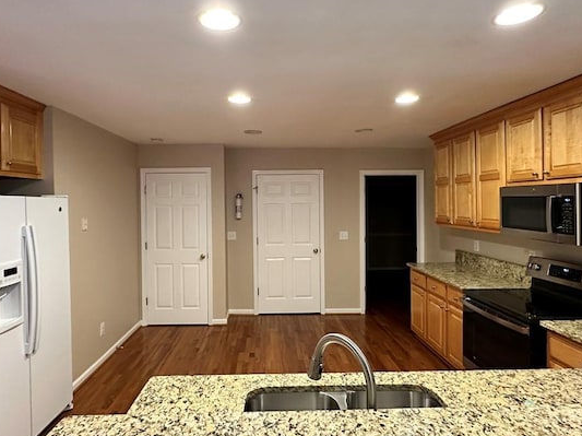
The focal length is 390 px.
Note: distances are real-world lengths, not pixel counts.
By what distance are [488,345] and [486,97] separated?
6.00 ft

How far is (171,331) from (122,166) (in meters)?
2.14

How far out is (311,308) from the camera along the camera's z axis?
5.63 m

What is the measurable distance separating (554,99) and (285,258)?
3678 millimetres

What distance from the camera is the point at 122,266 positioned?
449 cm

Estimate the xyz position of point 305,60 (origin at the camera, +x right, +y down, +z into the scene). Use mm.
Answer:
(74, -843, 2068)

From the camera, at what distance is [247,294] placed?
18.2 feet

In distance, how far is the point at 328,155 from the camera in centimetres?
556

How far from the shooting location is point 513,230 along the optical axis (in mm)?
3138

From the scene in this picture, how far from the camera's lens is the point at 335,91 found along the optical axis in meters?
2.67

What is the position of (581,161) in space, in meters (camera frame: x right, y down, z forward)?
(1.81, -0.36, 2.52)

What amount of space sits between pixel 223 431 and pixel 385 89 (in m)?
2.34

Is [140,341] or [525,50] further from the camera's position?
[140,341]

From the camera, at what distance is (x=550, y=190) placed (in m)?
2.72

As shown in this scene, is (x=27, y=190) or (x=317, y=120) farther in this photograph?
(x=317, y=120)

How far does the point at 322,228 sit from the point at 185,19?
4.24m

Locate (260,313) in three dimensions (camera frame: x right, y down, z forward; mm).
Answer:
(-443, 1350, 5562)

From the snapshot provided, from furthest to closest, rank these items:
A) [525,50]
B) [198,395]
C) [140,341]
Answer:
[140,341] → [525,50] → [198,395]

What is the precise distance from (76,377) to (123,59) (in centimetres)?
282

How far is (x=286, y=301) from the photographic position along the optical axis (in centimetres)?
560

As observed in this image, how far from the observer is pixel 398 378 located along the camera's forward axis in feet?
5.39

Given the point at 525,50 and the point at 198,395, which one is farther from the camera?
the point at 525,50

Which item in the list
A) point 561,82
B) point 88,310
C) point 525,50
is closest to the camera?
point 525,50
